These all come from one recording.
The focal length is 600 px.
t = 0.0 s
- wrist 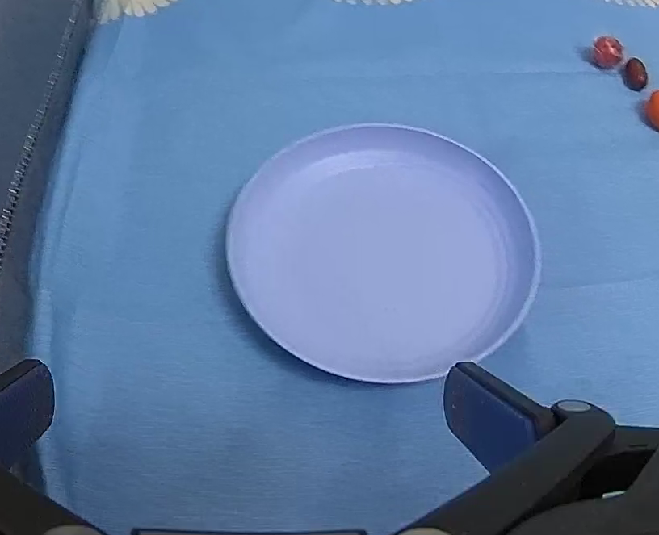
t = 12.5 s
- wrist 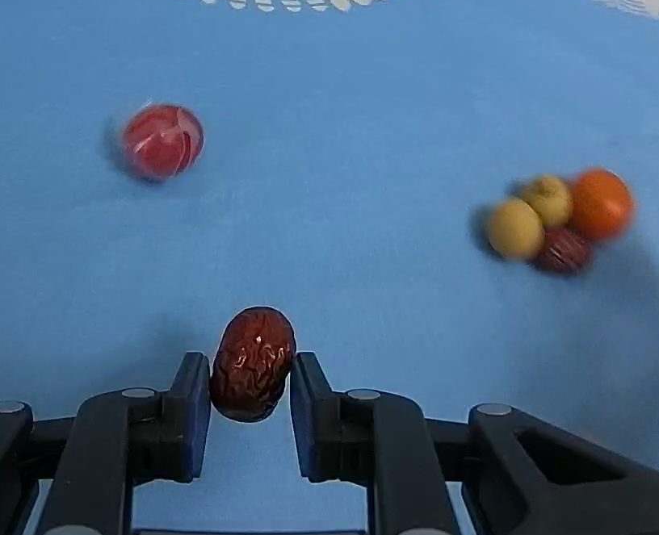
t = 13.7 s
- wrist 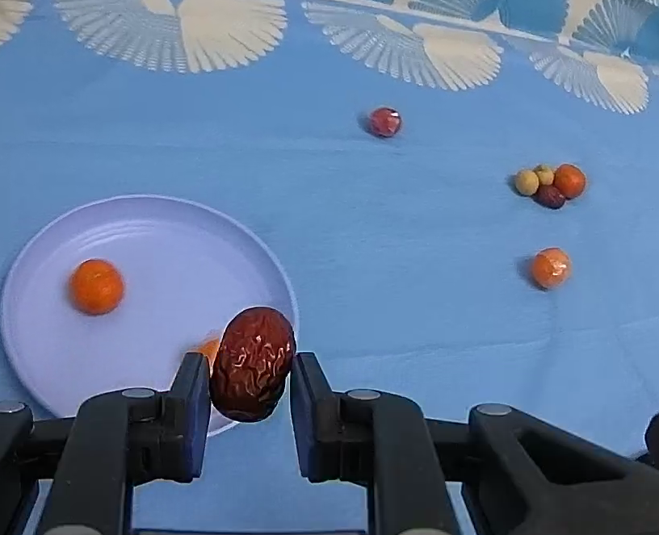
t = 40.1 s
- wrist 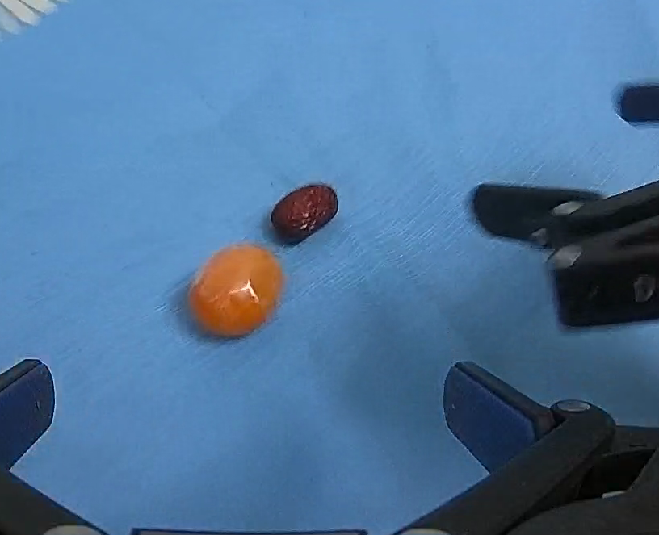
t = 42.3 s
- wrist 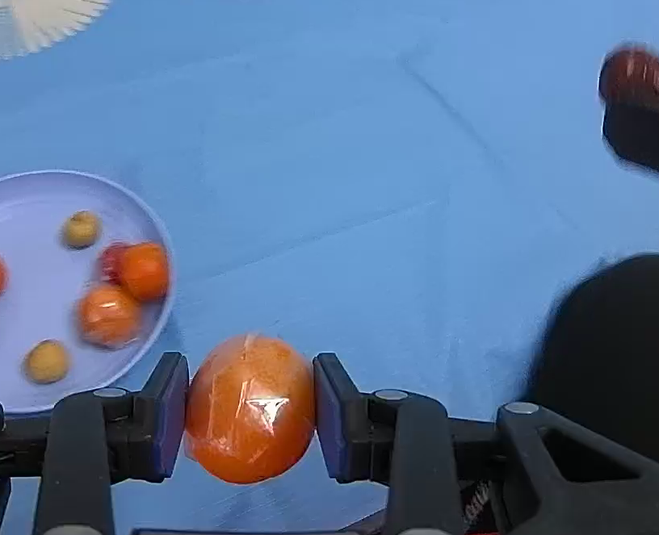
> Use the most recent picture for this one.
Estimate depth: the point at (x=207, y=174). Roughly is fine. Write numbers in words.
four hundred seventy-three millimetres
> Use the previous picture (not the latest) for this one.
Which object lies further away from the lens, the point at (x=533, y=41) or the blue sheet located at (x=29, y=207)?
the point at (x=533, y=41)
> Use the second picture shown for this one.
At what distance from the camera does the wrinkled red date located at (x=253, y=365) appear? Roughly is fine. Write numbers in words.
one hundred fifty millimetres
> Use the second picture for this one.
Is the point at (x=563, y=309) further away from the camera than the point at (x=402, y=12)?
no
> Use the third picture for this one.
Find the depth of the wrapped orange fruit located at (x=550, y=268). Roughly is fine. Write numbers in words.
five hundred twelve millimetres
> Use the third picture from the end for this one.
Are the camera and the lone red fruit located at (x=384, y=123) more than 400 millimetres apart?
yes
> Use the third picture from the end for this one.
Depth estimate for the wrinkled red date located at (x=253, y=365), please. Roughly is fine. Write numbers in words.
one hundred forty-nine millimetres
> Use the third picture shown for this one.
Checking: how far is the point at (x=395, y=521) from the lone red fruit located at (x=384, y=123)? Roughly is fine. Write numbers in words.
five hundred forty-eight millimetres
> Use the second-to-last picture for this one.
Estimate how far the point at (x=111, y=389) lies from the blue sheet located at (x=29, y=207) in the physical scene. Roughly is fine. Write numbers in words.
one hundred four millimetres
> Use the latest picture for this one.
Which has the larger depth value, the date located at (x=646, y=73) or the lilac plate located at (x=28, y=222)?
the lilac plate
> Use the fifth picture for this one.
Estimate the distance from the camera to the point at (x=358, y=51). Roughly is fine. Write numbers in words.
five hundred ninety-eight millimetres
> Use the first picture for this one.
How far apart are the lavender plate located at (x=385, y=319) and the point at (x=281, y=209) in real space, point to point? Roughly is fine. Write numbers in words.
one hundred five millimetres
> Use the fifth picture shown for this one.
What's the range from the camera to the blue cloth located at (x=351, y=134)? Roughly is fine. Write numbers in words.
five hundred twenty-five millimetres
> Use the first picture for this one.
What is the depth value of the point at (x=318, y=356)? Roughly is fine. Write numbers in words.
three hundred fifty-three millimetres
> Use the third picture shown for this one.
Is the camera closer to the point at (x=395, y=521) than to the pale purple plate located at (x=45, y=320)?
yes
